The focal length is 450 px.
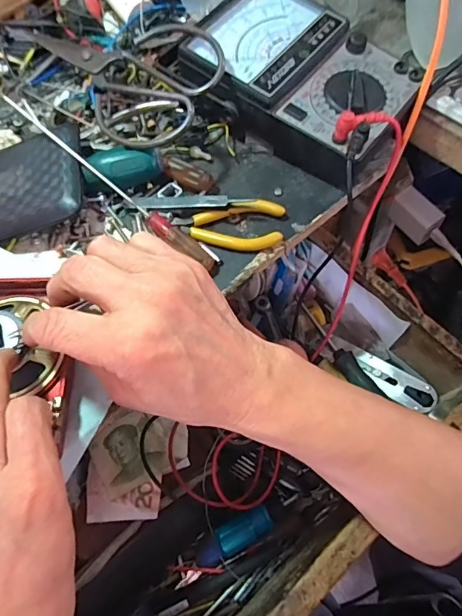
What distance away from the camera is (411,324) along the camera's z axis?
0.40 meters

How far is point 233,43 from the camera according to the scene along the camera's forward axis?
13.82 inches

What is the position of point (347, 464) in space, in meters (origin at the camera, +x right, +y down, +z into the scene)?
(0.071, 0.095, 0.275)

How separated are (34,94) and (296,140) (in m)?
0.24

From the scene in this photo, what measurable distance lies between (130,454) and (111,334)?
0.700ft

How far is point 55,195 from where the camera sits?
322mm

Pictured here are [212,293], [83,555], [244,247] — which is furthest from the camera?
[83,555]

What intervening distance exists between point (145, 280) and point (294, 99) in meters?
0.19

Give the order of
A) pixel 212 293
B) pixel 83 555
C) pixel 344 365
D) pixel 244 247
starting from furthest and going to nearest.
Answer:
pixel 344 365 > pixel 83 555 > pixel 244 247 > pixel 212 293

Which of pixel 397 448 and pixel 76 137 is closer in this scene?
pixel 397 448

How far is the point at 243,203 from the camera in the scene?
335 millimetres

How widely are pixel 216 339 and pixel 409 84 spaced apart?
0.25 meters

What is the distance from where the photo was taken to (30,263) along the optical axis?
0.34m

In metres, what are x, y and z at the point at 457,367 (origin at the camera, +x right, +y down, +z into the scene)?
(0.195, 0.051, 0.390)

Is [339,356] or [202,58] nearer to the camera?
[202,58]

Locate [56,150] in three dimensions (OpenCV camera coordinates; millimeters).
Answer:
(-129, -117, 336)

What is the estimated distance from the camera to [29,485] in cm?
21.3

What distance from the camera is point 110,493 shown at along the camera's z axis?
38.5 cm

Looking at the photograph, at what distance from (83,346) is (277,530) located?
0.971ft

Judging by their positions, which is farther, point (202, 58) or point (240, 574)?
point (240, 574)

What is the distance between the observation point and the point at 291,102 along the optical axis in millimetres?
335

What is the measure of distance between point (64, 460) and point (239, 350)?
12.6 centimetres

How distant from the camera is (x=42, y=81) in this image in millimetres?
406
